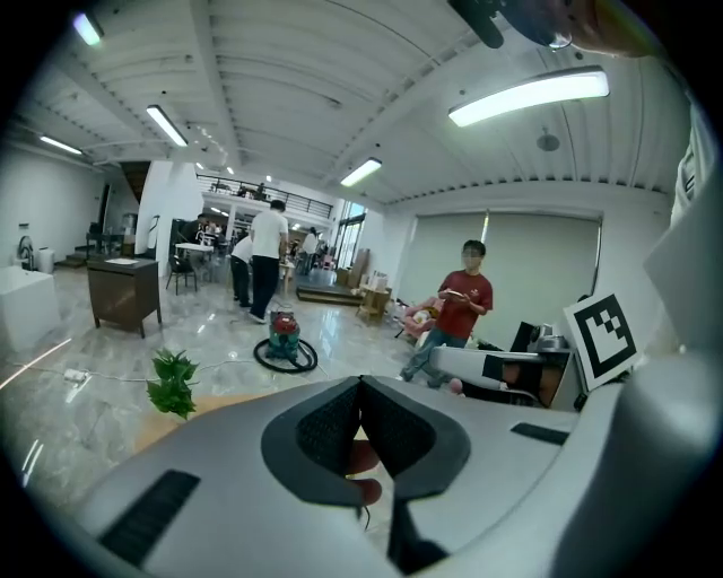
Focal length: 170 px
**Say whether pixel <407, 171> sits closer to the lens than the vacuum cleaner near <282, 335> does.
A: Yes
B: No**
B: No

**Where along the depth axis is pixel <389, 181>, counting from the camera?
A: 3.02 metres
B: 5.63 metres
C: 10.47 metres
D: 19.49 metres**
A: 3.02 metres

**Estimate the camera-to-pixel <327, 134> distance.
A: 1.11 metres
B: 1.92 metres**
B: 1.92 metres

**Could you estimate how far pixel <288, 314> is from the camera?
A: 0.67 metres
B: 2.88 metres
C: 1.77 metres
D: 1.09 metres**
C: 1.77 metres

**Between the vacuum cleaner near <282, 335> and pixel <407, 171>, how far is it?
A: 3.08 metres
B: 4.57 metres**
A: 3.08 metres

